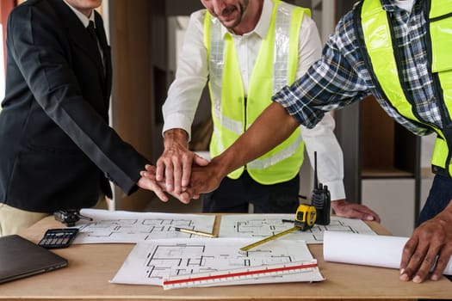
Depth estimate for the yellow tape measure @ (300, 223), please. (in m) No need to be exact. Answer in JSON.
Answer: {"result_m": 1.6}
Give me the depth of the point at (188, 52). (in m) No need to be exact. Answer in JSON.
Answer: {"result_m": 2.1}
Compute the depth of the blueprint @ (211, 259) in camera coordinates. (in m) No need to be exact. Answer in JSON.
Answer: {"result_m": 1.4}
